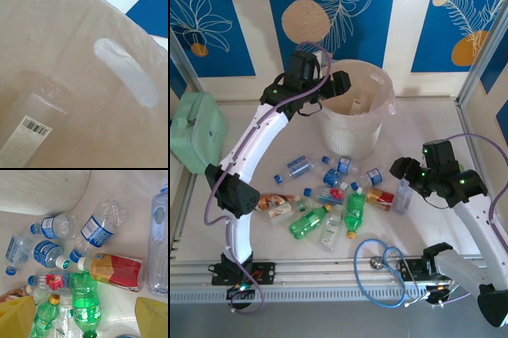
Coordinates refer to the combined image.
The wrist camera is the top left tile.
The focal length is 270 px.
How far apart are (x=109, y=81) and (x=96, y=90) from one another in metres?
0.020

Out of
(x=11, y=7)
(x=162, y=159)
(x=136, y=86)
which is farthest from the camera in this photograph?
(x=136, y=86)

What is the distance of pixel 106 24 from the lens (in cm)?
25.8

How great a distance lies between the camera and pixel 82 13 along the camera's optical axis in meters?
0.252

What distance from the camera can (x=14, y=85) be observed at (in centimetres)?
30.6

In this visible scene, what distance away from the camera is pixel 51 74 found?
0.306 metres

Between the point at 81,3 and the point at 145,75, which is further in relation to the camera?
the point at 145,75

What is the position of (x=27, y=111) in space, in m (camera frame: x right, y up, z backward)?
(-0.059, -0.029, -0.279)

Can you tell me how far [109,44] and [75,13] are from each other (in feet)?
0.149

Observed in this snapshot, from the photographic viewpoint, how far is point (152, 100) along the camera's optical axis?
10.46 inches

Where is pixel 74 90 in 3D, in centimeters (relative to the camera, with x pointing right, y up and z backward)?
(-1.1, -0.8, -31.4)

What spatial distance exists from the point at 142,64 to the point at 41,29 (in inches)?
4.06

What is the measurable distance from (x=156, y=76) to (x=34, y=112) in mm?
129

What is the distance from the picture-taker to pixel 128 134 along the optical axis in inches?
11.20

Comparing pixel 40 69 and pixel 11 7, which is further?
pixel 40 69

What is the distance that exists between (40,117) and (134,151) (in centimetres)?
10.7

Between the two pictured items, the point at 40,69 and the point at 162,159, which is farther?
the point at 40,69

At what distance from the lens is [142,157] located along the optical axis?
27.1 cm

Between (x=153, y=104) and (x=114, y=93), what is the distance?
45 mm

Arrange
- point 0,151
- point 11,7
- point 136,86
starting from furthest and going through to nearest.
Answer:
point 0,151
point 136,86
point 11,7

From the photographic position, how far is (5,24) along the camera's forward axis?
24.3 cm

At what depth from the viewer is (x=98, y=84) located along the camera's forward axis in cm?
29.7

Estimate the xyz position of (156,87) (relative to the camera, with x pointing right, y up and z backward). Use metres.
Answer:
(0.070, -0.003, -0.261)
